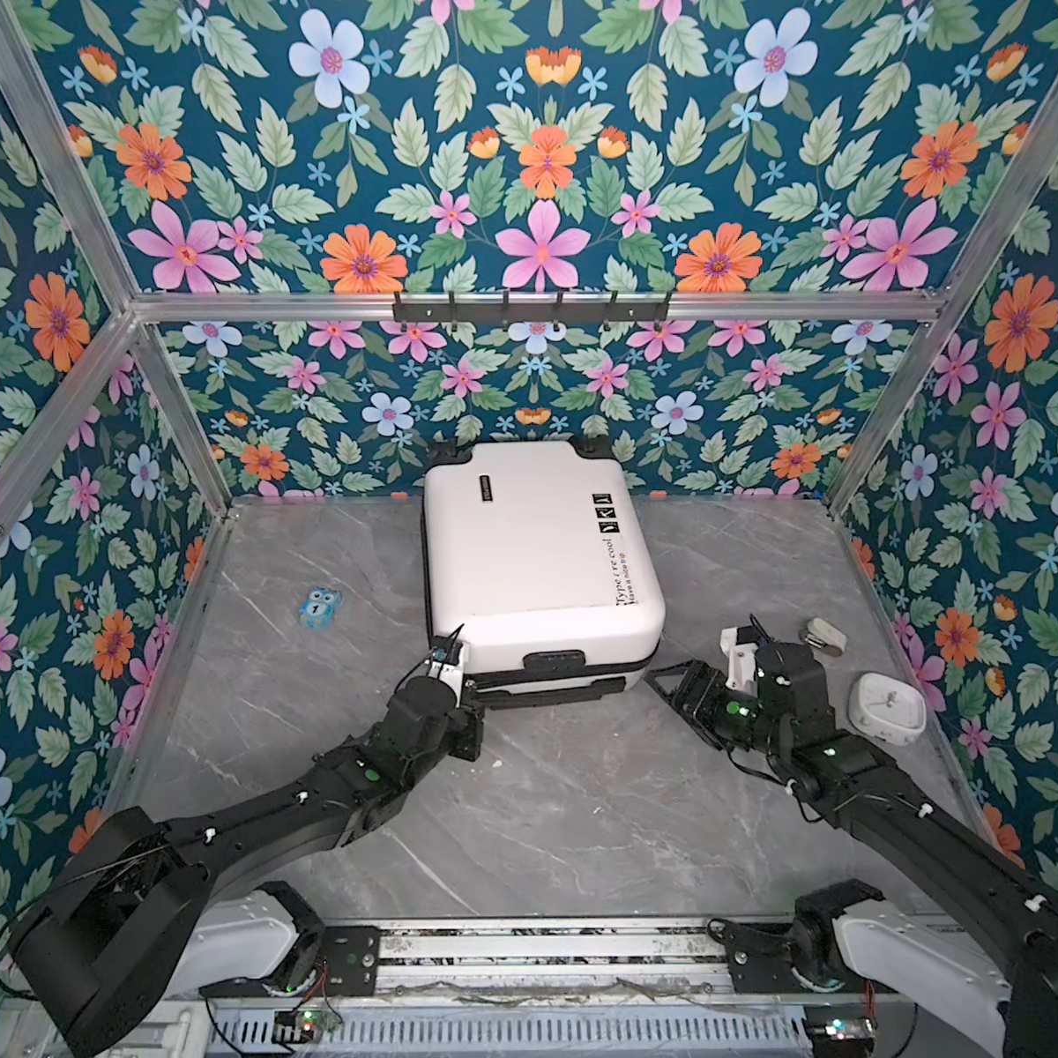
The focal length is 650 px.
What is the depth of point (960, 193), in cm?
84.5
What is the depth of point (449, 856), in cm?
83.4
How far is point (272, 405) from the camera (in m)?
1.095
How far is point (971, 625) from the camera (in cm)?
93.1
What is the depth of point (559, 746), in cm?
92.2
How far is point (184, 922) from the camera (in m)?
0.424
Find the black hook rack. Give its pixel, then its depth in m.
(450, 311), 0.929 m
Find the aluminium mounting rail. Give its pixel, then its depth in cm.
(414, 958), 76.5 cm
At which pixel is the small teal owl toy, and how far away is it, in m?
(319, 607), 1.049 m
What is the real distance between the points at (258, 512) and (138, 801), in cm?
53.9
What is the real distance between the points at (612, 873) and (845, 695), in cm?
44.6
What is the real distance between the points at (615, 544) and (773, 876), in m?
0.466
